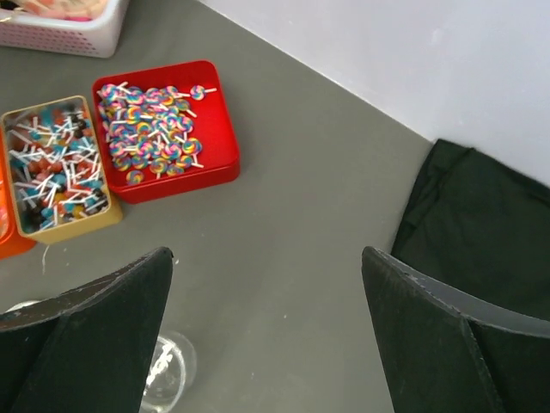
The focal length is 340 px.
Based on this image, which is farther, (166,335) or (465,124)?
(465,124)

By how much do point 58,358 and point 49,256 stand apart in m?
0.476

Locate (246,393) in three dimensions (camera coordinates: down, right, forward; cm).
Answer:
(23.6, -3.7, 42.9)

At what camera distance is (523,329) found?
0.214 ft

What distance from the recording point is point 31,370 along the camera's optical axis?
62 mm

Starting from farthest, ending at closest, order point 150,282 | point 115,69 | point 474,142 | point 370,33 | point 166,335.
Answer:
point 115,69
point 474,142
point 370,33
point 166,335
point 150,282

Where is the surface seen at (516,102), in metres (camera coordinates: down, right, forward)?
(-0.139, 0.315, 0.434)

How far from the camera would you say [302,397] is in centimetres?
43.3

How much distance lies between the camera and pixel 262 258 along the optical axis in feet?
1.592

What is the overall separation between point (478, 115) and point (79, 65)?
0.635 m

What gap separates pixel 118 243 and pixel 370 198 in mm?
382

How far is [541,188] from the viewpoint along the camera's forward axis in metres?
0.499

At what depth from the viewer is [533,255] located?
47.1 centimetres

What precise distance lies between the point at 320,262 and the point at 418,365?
0.397 meters

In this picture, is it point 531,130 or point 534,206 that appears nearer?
point 531,130

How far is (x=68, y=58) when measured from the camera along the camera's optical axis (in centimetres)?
56.0

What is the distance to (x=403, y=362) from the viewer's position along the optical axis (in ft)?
0.349

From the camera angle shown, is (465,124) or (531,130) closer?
(531,130)

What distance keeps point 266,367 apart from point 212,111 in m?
0.394

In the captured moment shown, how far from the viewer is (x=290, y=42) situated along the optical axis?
0.580m

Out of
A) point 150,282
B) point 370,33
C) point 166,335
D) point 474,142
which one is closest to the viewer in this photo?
point 150,282

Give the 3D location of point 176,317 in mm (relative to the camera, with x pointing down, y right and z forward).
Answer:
(145, -132, 451)

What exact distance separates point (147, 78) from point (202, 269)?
0.305 m
